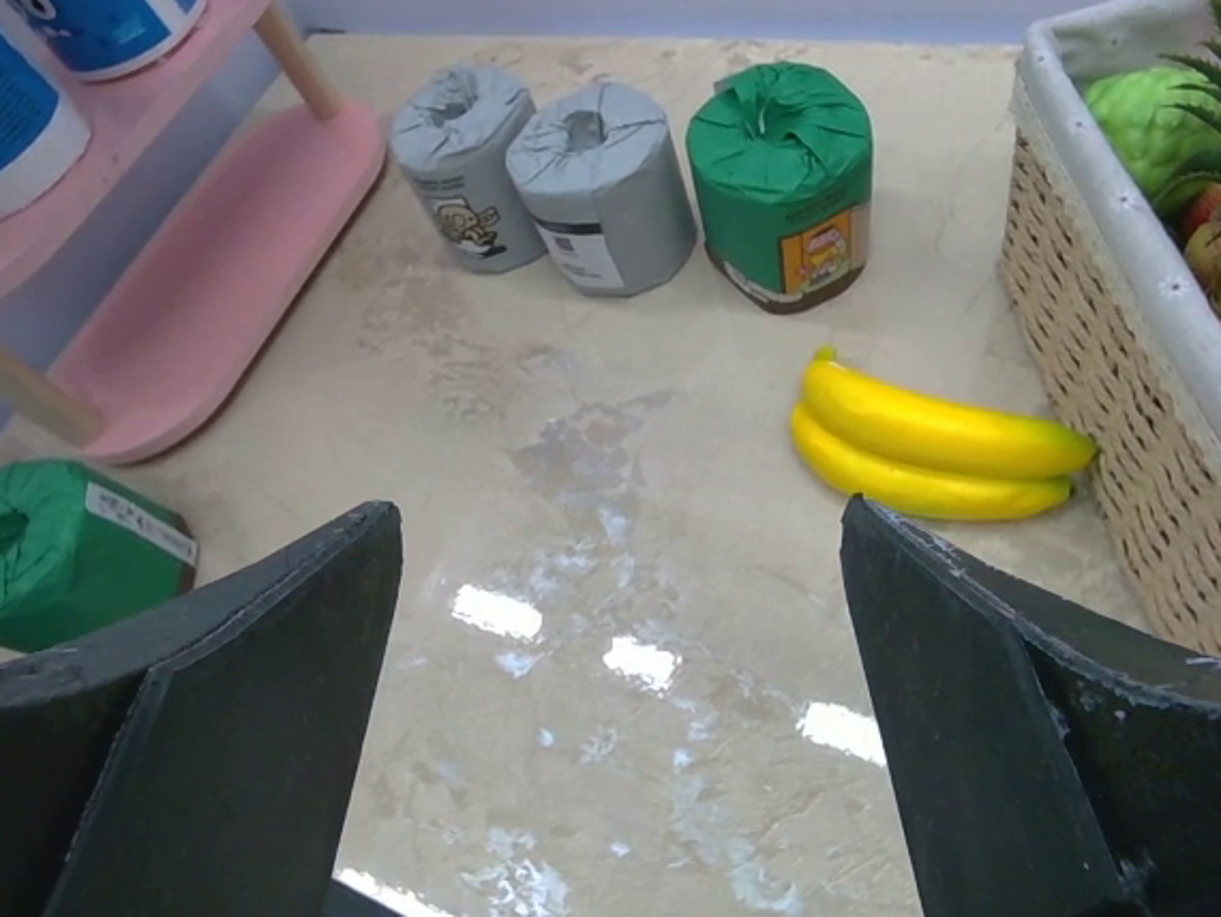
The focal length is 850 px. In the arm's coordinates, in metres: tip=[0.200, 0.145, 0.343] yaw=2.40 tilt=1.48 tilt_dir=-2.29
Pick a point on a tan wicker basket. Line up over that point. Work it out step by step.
Tan wicker basket: pixel (1200, 551)
Going straight down, the gripper lands at: (798, 817)
Gap right in the picture ≈ 0.181 m
Gap up in the picture ≈ 0.078 m
Picture right, in the arm's axes = (cos(yaw), sin(yaw)) = (cos(2.40), sin(2.40)) = (-0.737, 0.675)
Picture up, in the arm's axes = (-sin(yaw), cos(yaw)) = (-0.675, -0.737)
Move = gap right * picture right + gap up * picture up = 0.181 * (-0.737, 0.675) + 0.078 * (-0.675, -0.737) = (-0.186, 0.065) m
Goal = tip + move = (0.200, 0.145) + (-0.186, 0.065) = (0.014, 0.210) m
Length of the move = sqrt((-0.186)^2 + 0.065^2) = 0.197 m
Lined up to begin with (within 0.02 m)? 0.197 >= 0.02, so no
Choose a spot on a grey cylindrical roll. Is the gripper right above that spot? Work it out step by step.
Grey cylindrical roll: pixel (592, 161)
Going straight down, the gripper lands at: (798, 817)
Gap right in the picture ≈ -0.077 m
Gap up in the picture ≈ 0.365 m
Picture right, in the arm's axes = (cos(yaw), sin(yaw)) = (cos(2.40), sin(2.40)) = (-0.737, 0.675)
Picture up, in the arm's axes = (-sin(yaw), cos(yaw)) = (-0.675, -0.737)
Move = gap right * picture right + gap up * picture up = -0.077 * (-0.737, 0.675) + 0.365 * (-0.675, -0.737) = (-0.190, -0.321) m
Goal = tip + move = (0.200, 0.145) + (-0.190, -0.321) = (0.010, -0.176) m
Length of the move = sqrt((-0.190)^2 + (-0.321)^2) = 0.373 m
Lined up (within 0.02 m)? 0.373 >= 0.02, so no
